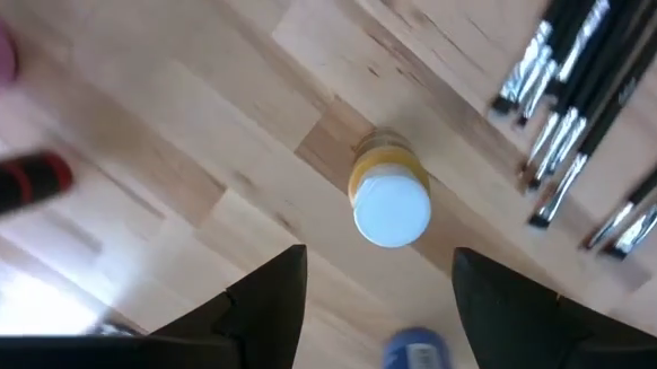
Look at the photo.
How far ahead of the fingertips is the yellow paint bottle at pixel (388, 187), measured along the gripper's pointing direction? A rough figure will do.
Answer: ~3 cm
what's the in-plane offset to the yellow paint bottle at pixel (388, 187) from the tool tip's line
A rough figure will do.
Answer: 0 cm to the right; 2 cm up
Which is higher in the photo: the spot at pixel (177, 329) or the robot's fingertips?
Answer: the robot's fingertips
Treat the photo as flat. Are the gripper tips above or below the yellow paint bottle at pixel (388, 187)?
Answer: below
